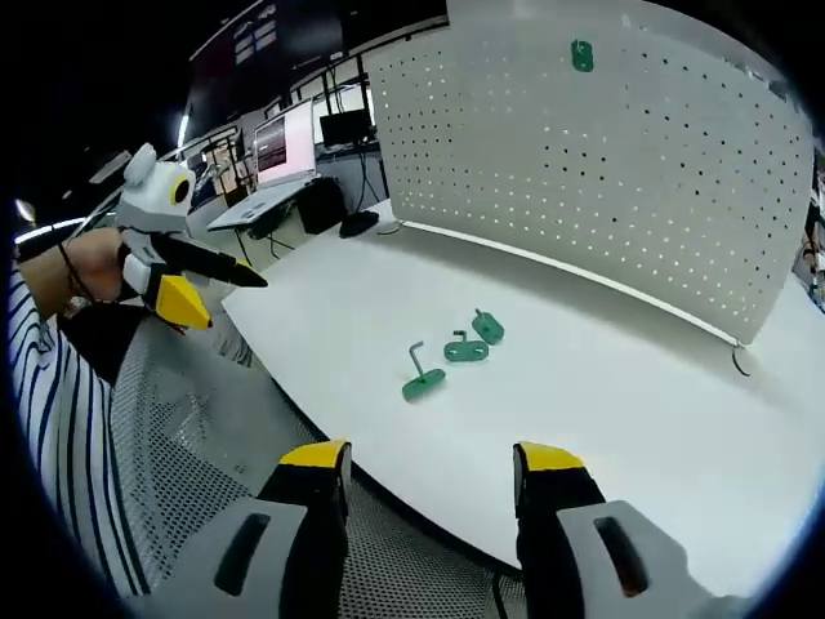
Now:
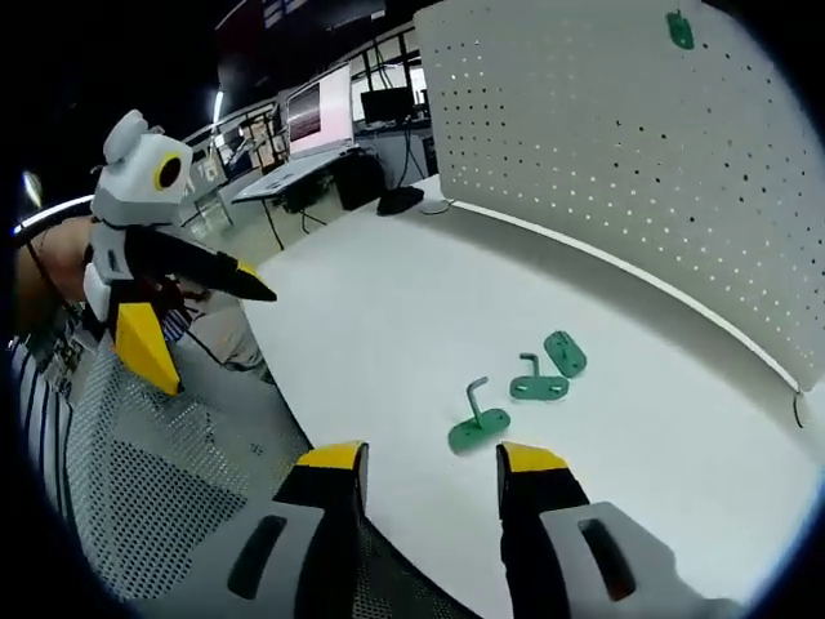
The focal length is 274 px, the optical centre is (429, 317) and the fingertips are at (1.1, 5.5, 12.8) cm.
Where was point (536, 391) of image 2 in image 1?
[464, 353]
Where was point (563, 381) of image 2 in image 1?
[484, 344]
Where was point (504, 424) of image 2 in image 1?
[441, 378]
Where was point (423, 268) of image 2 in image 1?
[379, 278]
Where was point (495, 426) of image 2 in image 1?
[435, 380]
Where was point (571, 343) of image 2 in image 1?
[492, 320]
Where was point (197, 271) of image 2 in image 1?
[204, 266]
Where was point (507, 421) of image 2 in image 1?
[443, 375]
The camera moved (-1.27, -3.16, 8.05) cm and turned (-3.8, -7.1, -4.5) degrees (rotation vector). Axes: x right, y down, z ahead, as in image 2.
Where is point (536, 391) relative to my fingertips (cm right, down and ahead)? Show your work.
Match in image 1: (464, 353)
Lens distortion: too large to triangulate
Estimated depth: about 18.4 cm
Right of the camera: about 7.9 cm
Down from the camera: about 5.4 cm
Offset = (right, down, depth) - fingertips = (7.9, 5.4, 18.4) - (1.1, 5.5, 12.8) = (6.8, -0.1, 5.6) cm
Would closing now pinch that exact spot? no
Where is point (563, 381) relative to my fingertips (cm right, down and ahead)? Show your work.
Match in image 1: (484, 344)
Lens distortion: too large to triangulate
Estimated depth: about 17.6 cm
Right of the camera: about 9.7 cm
Down from the camera: about 4.6 cm
Offset = (right, down, depth) - fingertips = (9.7, 4.6, 17.6) - (1.1, 5.5, 12.8) = (8.6, -0.9, 4.8) cm
Would closing now pinch that exact spot? no
